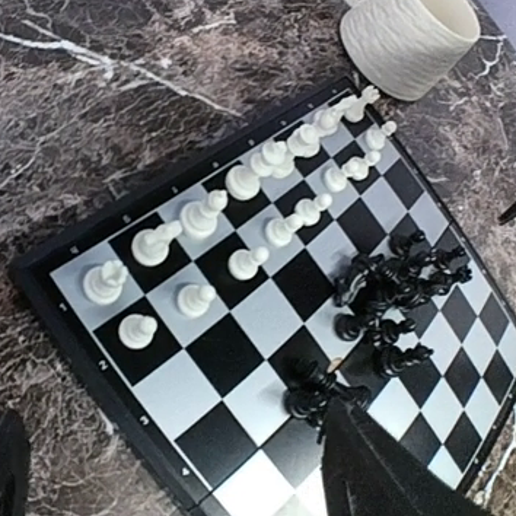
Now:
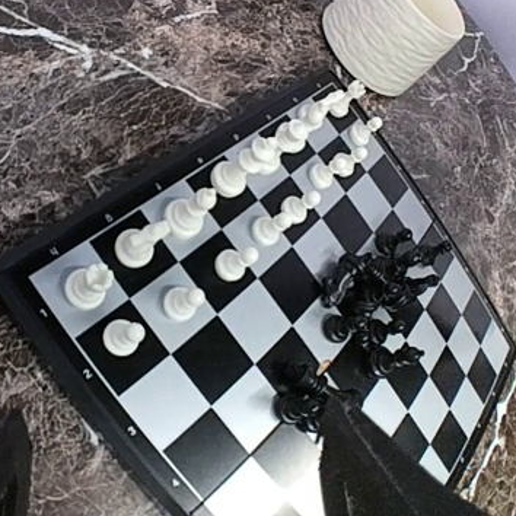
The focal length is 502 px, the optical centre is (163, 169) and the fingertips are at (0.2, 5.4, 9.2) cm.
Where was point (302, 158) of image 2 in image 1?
[316, 162]
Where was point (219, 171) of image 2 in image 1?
[233, 174]
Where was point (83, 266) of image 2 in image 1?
[100, 263]
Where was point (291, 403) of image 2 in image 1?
[301, 399]
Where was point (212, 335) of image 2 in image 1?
[223, 331]
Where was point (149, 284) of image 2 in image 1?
[164, 282]
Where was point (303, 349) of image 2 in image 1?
[314, 346]
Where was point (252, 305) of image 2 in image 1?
[264, 303]
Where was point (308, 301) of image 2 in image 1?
[320, 300]
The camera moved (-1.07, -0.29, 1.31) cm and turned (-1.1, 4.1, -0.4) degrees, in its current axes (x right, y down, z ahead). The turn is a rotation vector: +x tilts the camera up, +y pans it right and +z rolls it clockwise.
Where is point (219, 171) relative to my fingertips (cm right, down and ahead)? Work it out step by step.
Match in image 1: (233, 174)
Lens distortion: small
Corrected for the turn = (233, 174) rotated by (1.1, -4.1, 0.4) degrees = (197, 165)
Disparity in x = 197 − 219 = -22 px
Pixels from centre = 197 − 163 = 34 px
Depth = (focal length × move right − pixels from centre × move ahead) ÷ disparity = (502 × (-1.07) − 34 × 1.31) ÷ (-22) = (-537.14 − 44.54) ÷ (-22) = -581.68 ÷ (-22) = 26.4 cm
Right of the camera = (x − centre x) × depth ÷ focal length = (219 − 163) × 26.4 ÷ 502 = 2.9 cm
Down from the camera = (y − centre y) × depth ÷ focal length = (171 − 169) × 26.4 ÷ 502 = 0.1 cm
Offset = (right, down, depth) − fingertips = (2.9, 0.1, 26.4) − (0.2, 5.4, 9.2) = (2.7, -5.3, 17.2) cm
Would closing now pinch that exact spot? no
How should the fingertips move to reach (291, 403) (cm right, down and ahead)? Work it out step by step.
Match in image 1: (301, 399)
Lens distortion: noticeable, but triangulation still works here
Corrected for the turn = (301, 399) rotated by (1.1, -4.1, 0.4) degrees = (261, 385)
Disparity in x = 261 − 291 = -30 px
Pixels from centre = 261 − 163 = 98 px
Depth = (focal length × move right − pixels from centre × move ahead) ÷ disparity = (502 × (-1.07) − 98 × 1.31) ÷ (-30) = (-537.14 − 128.38) ÷ (-30) = -665.52 ÷ (-30) = 22.2 cm
Right of the camera ≈ 6.3 cm
Down from the camera ≈ 11.5 cm
Offset = (right, down, depth) − fingertips = (6.3, 11.5, 22.2) − (0.2, 5.4, 9.2) = (6.1, 6.1, 13.0) cm
Would closing now pinch that exact spot? no
